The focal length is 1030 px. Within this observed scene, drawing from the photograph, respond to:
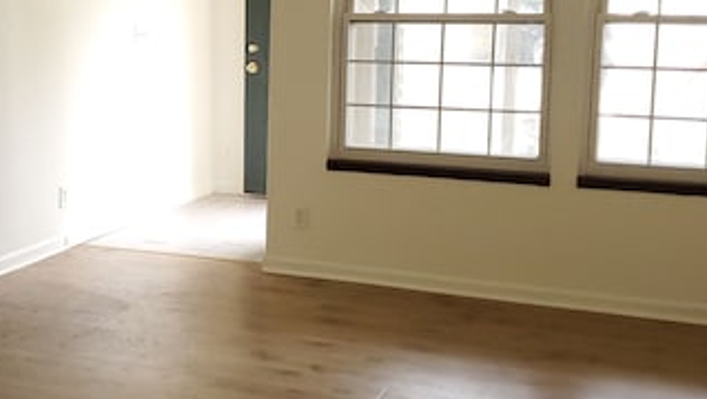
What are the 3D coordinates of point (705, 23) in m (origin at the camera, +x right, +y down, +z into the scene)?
(1.47, -0.75, 4.53)

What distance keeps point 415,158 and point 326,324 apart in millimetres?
1005

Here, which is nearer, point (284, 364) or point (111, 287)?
point (284, 364)

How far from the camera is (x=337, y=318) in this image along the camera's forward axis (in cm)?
447

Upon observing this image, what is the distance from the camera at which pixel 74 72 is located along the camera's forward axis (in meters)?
5.41

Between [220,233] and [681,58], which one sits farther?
[220,233]

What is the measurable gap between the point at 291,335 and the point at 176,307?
612 mm

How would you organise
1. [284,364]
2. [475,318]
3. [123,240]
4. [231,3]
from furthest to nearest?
[231,3] → [123,240] → [475,318] → [284,364]

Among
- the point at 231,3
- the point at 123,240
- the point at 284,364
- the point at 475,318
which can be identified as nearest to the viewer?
the point at 284,364

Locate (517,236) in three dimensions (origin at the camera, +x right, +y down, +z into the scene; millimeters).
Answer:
(730, 160, 4816)

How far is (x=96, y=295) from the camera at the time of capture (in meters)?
4.62

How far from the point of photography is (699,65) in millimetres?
4578

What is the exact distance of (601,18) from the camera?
460cm

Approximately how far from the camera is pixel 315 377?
12.3 feet

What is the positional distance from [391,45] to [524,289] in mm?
1285

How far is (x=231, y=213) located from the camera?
657 centimetres

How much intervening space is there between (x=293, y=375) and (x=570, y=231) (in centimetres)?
162

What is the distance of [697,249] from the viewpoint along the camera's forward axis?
4618mm

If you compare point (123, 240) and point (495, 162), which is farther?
point (123, 240)

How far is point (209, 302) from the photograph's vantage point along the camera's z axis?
15.1ft

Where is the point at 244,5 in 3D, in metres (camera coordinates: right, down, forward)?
(-0.74, -1.34, 7.01)

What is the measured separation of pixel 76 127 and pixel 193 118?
1.54 meters

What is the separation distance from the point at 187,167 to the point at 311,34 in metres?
2.28
